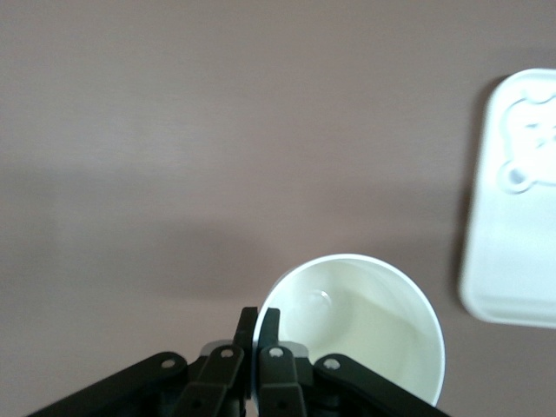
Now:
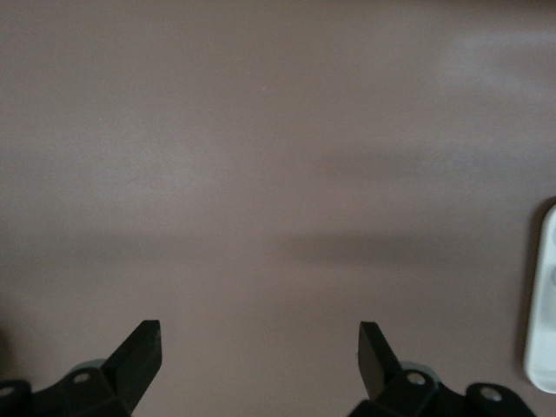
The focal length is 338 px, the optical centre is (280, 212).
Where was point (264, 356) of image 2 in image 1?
[148, 260]
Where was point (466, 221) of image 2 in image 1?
[392, 104]
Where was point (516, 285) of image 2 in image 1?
[453, 188]
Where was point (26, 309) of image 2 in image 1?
out of view
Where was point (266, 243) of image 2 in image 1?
[152, 120]
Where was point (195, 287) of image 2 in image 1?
[72, 170]
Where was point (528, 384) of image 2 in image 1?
[464, 315]
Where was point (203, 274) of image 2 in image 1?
[81, 155]
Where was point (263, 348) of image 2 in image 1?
[147, 250]
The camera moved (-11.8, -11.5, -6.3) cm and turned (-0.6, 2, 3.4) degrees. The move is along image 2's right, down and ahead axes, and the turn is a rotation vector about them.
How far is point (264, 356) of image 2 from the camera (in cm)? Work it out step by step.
Same point in image 1: (148, 260)
Lens distortion: small
With the camera's turn undone = (148, 260) rotated by (0.6, -2, -3.4) degrees = (137, 265)
Shift in x = 137 − 264 = -127 px
Pixels from centre = 137 − 280 = -143 px
Depth = (focal length × move right − pixels from centre × move ahead) ÷ shift = (338 × (-11.8) − (-143) × (-6.3)) ÷ (-127) = (-3988.4 − 900.9) ÷ (-127) = -4889.3 ÷ (-127) = 38.5 cm
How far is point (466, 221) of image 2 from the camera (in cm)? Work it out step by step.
Same point in image 1: (392, 104)
Lens distortion: small
With the camera's turn undone = (392, 104) rotated by (0.6, -2, -3.4) degrees = (373, 95)
Shift in y = 95 − 221 = -126 px
Pixels from centre = 95 − 212 = -117 px
Depth = (focal length × move down − pixels from centre × move ahead) ÷ shift = (338 × (-11.5) − (-117) × (-6.3)) ÷ (-126) = (-3887 − 737.1) ÷ (-126) = -4624.1 ÷ (-126) = 36.7 cm
